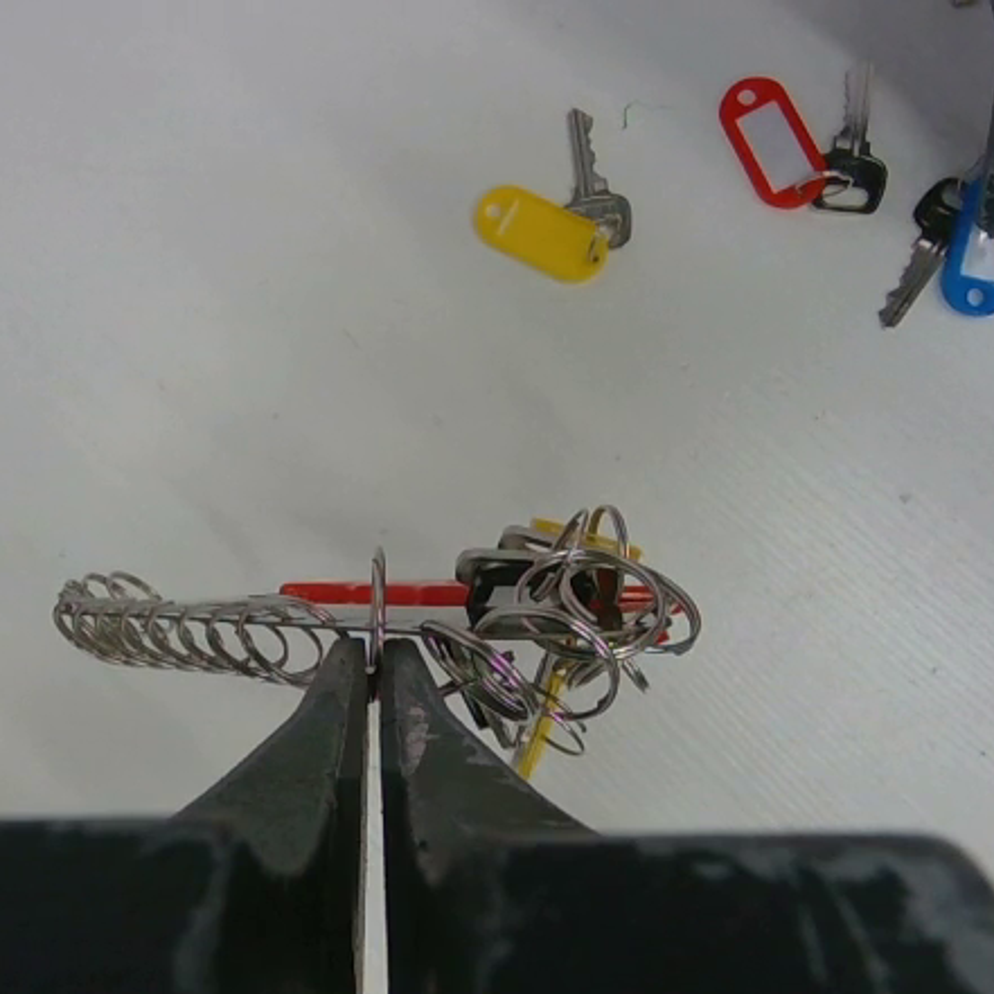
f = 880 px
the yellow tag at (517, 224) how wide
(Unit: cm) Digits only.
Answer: 2.2
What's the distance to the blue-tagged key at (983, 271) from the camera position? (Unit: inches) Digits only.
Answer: 10.9
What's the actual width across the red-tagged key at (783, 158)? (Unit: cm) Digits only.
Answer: 2.2
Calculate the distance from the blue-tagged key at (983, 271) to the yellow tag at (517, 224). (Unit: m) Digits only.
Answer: 0.149
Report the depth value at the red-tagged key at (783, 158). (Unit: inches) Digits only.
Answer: 11.5
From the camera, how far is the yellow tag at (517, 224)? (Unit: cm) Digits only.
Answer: 30.4
